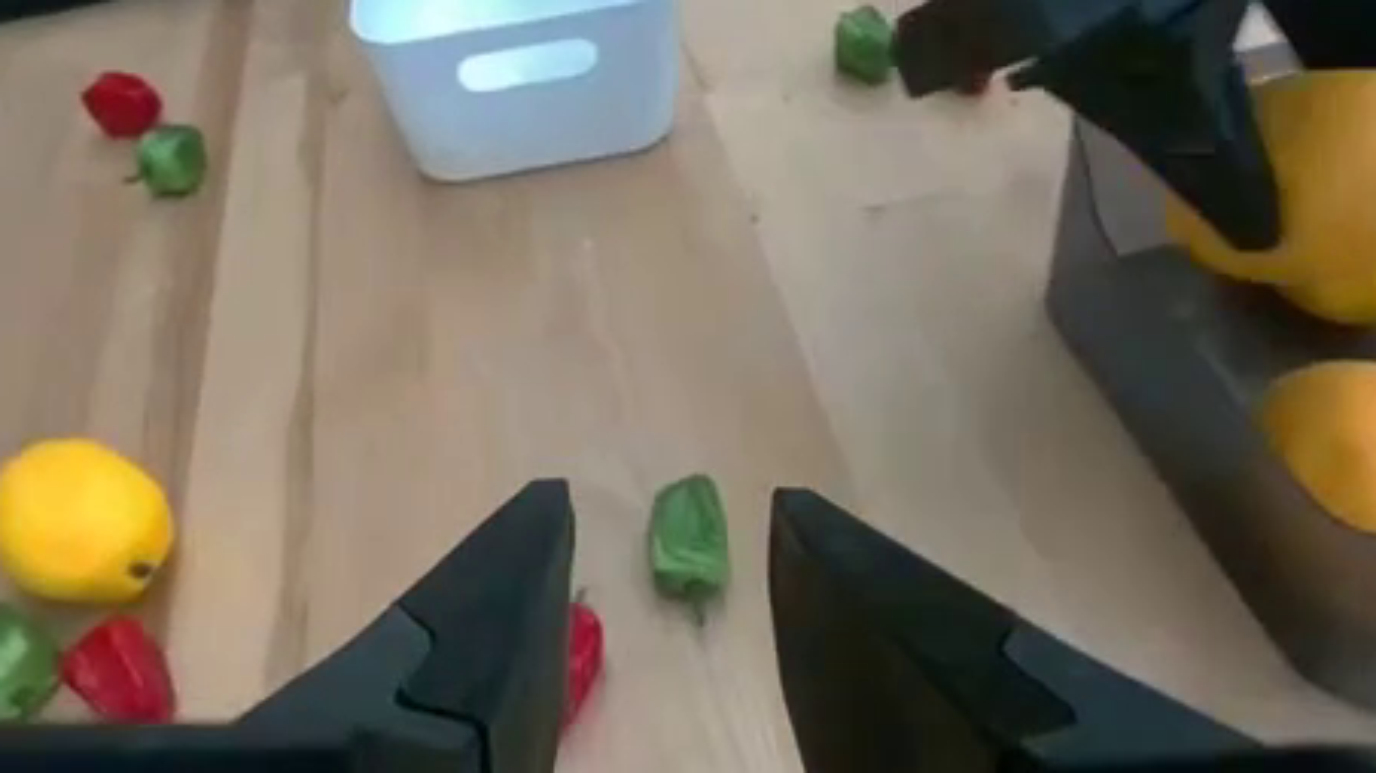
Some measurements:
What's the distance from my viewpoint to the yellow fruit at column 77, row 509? About 0.313m.
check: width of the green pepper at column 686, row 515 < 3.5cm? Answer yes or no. Yes.
